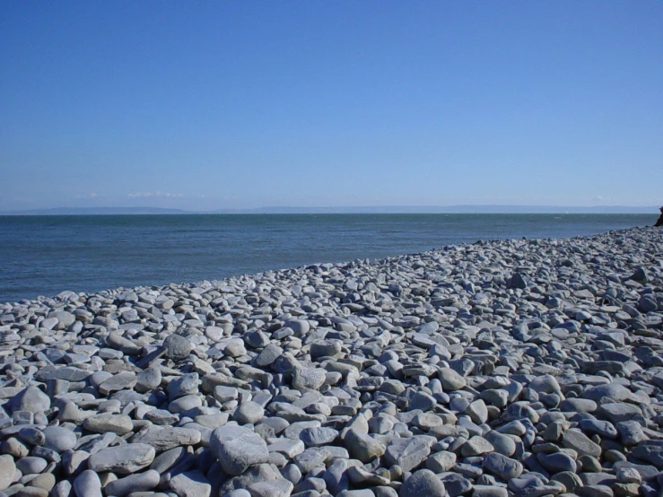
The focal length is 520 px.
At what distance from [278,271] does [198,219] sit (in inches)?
2542

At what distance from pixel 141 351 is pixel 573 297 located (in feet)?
14.9

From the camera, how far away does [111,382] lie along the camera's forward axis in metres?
2.98

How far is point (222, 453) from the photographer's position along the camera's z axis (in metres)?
2.13

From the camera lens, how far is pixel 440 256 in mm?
9609

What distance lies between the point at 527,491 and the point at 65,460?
1885 millimetres

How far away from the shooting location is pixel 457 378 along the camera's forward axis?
3.18m

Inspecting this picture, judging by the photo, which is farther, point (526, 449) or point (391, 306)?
point (391, 306)

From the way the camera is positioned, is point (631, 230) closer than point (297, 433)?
No

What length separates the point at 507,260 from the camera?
8.91 meters

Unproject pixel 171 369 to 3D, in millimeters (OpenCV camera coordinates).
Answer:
(-995, 752, 3258)

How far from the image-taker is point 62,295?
6.38m

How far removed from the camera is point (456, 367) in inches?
134

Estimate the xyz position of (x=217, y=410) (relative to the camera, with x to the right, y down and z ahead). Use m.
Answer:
(-0.59, 0.84, 2.71)

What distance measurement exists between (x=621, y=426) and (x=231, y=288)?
4.43m

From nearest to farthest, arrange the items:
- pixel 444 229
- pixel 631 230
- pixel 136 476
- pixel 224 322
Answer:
pixel 136 476
pixel 224 322
pixel 631 230
pixel 444 229

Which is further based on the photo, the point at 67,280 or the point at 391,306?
the point at 67,280

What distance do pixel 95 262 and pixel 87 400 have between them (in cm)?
1284

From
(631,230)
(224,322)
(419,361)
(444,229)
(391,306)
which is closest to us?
(419,361)

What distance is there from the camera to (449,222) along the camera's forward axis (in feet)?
174

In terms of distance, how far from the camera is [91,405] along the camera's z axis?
2.75 m

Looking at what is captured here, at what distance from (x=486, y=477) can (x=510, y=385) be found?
954 millimetres

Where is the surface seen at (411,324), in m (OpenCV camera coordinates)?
(0.70, 0.66, 4.58)
